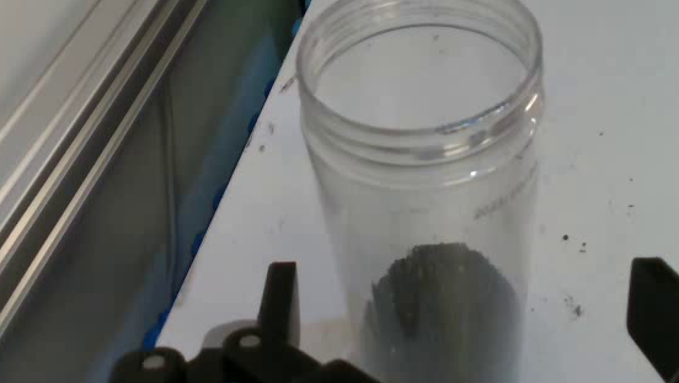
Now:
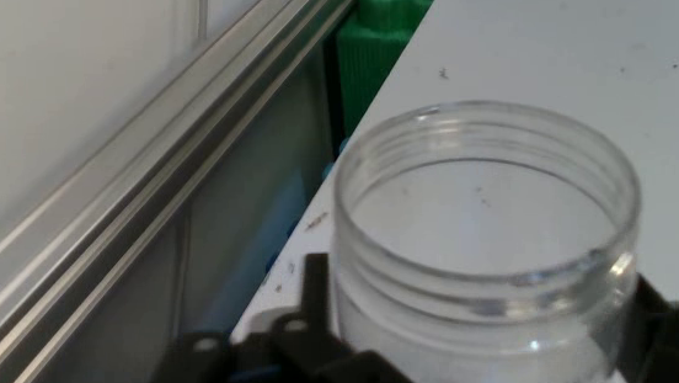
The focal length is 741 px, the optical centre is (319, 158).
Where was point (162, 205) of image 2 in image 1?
[142, 81]
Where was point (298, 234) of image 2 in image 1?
[274, 96]
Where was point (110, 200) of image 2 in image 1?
[91, 82]
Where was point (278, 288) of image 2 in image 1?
[261, 148]
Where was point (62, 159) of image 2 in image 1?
[37, 47]
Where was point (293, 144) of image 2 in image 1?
[260, 3]
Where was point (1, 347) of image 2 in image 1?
[18, 228]
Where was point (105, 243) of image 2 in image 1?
[94, 123]
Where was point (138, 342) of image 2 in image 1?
[139, 209]
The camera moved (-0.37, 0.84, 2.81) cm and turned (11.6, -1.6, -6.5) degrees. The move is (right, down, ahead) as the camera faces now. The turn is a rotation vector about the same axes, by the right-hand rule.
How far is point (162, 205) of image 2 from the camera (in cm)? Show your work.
Same point in image 1: (142, 81)
Lens distortion: small
Corrected for the turn = (142, 81) rotated by (-11.6, 1.6, 6.5) degrees = (166, 213)
Disparity in y = 213 - 205 = 8 px, too small to triangulate
Estimated depth ≈ 51.1 cm
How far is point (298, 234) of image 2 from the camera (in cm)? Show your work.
Same point in image 1: (274, 96)
Lens distortion: small
Corrected for the turn = (274, 96) rotated by (-11.6, 1.6, 6.5) degrees = (293, 243)
Disparity in y = 243 - 234 = 9 px, too small to triangulate
Estimated depth ≈ 40.9 cm
